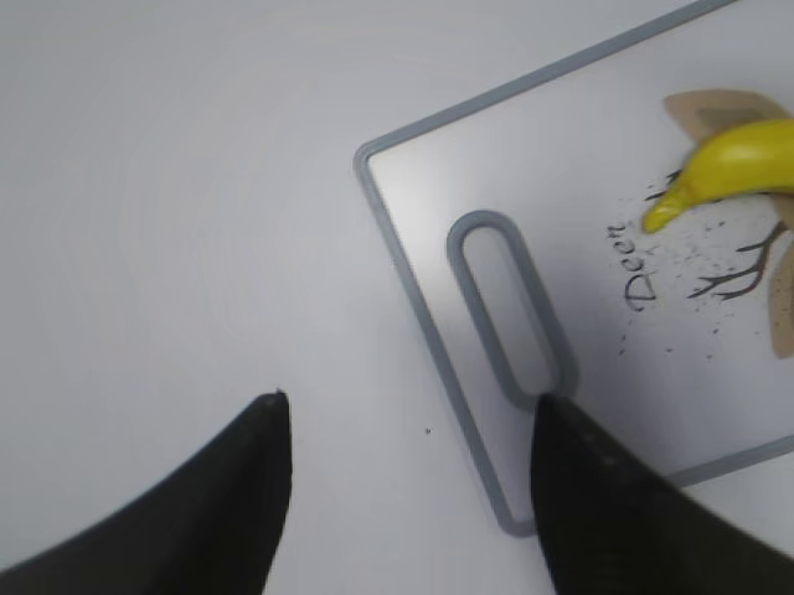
right of the claw: the cutting board located at (509,197)?
(A) No
(B) Yes
B
How far to go forward till I'm level with the cutting board located at (509,197)?
(A) 8.2 inches
(B) 3.9 inches
A
